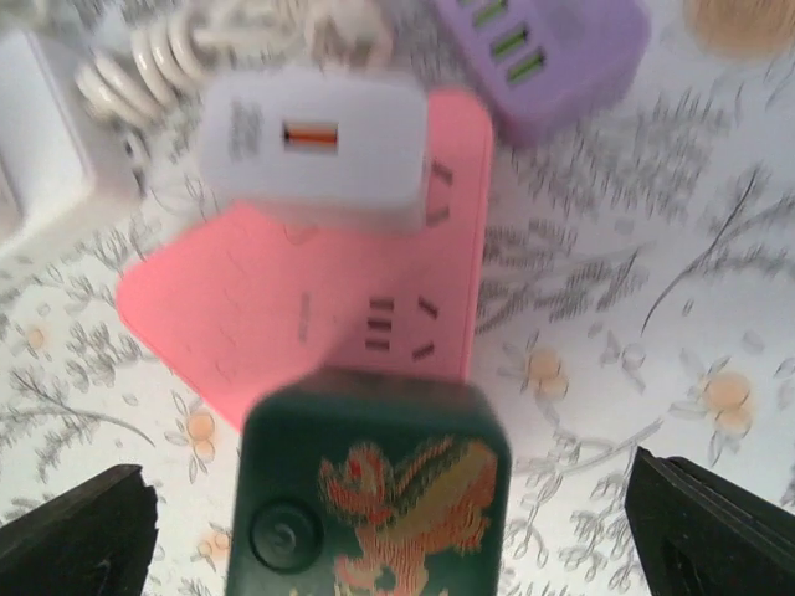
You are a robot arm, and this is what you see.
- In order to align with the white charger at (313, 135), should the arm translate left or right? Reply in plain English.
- In this image, the white charger at (313, 135) sits on the gripper's left.
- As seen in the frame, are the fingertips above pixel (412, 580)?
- Yes.
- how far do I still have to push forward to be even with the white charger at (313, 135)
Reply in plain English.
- The forward offset of the white charger at (313, 135) from the gripper's fingertips along the gripper's axis is 4.9 cm.
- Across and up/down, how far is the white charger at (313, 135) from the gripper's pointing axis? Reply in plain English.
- Aligning the claw with the white charger at (313, 135) in the gripper's own frame takes 2.0 cm left and 5.5 cm up.
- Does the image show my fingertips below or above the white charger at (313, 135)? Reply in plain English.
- In the image, the fingertips are below the white charger at (313, 135).
